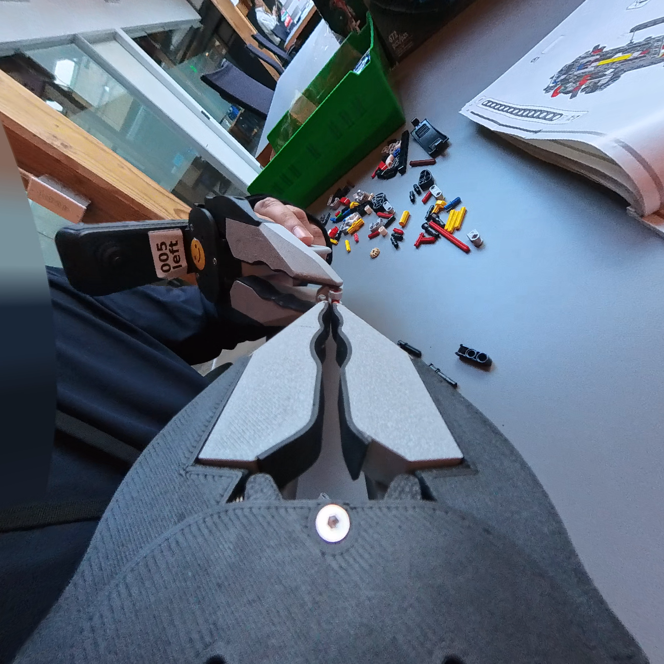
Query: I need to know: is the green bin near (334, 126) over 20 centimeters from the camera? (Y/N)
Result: Y
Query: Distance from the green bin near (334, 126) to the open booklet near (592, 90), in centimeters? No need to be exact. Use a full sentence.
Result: From the open booklet near (592, 90) to the green bin near (334, 126) it is 32 centimeters.
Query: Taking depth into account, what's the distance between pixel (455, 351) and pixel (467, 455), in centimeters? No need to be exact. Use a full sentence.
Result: In the real scene, pixel (455, 351) and pixel (467, 455) are separated by 15 centimeters, point to point.
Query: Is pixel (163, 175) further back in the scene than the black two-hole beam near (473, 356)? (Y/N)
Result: Y
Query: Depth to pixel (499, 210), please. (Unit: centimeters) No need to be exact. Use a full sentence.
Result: Measured from the camera, pixel (499, 210) is 23 centimeters away.
